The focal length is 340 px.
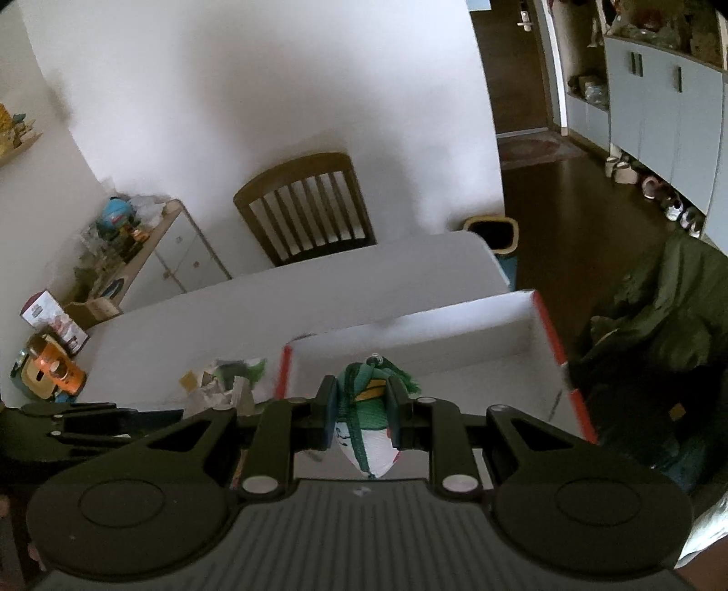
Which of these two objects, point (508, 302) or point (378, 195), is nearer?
point (508, 302)

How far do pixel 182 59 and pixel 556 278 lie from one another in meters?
1.87

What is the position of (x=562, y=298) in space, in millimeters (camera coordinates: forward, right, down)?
(1339, 900, -17)

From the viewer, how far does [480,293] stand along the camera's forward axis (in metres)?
0.49

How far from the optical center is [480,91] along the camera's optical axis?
106.6 cm

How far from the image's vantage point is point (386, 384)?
12.2 cm

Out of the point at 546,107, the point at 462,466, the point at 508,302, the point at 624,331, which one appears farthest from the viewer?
the point at 546,107

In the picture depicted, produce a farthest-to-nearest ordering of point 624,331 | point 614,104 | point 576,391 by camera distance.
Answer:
1. point 614,104
2. point 624,331
3. point 576,391

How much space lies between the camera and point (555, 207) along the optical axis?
178.6 cm

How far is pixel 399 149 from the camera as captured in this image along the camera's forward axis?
1.25m

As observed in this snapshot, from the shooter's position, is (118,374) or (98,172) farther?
(98,172)

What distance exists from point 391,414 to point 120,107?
1.58 metres

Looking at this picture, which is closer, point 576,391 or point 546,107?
point 576,391

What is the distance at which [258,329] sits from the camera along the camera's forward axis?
592 mm

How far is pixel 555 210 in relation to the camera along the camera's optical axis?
1771 millimetres

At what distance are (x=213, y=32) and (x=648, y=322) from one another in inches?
60.75

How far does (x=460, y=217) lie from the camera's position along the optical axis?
148.8 centimetres

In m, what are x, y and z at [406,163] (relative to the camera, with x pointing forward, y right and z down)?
(1.298, 0.183, -0.568)

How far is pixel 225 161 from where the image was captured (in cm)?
123.3

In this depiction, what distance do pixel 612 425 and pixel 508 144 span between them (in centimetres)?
270.1

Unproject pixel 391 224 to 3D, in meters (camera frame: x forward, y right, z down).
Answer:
(1.497, 0.134, -0.352)

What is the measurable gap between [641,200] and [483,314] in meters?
2.16

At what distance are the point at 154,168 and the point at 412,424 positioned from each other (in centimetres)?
156.6
